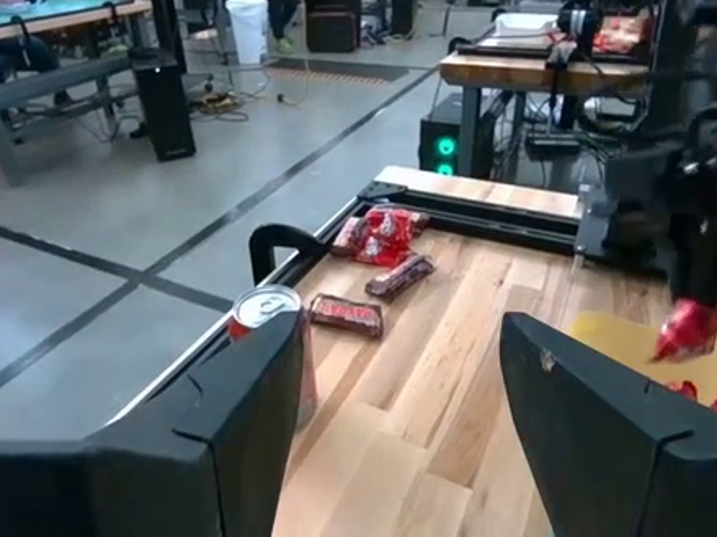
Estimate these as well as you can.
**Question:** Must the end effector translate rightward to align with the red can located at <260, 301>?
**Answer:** No

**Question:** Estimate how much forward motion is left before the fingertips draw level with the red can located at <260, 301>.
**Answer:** 29.6 centimetres forward.

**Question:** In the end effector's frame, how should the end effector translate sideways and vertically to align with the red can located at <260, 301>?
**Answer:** 9.2 centimetres left, 13.4 centimetres down.

